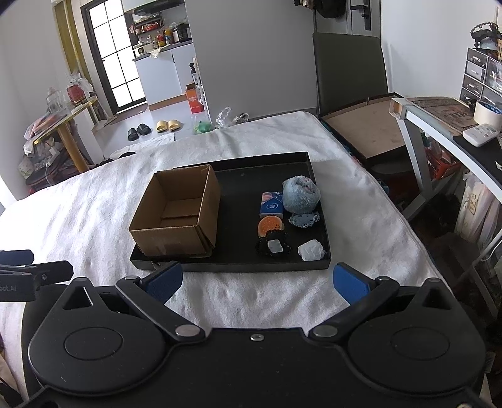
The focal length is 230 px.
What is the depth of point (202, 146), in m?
0.774
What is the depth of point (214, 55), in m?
1.325
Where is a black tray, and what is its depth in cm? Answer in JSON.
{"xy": [226, 267], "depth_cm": 40.3}
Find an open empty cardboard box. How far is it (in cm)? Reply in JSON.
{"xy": [178, 210], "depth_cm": 53.8}
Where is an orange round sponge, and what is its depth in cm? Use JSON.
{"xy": [270, 226], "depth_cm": 44.6}
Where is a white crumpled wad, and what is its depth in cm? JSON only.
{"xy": [310, 251], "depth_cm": 39.7}
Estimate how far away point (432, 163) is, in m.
0.527
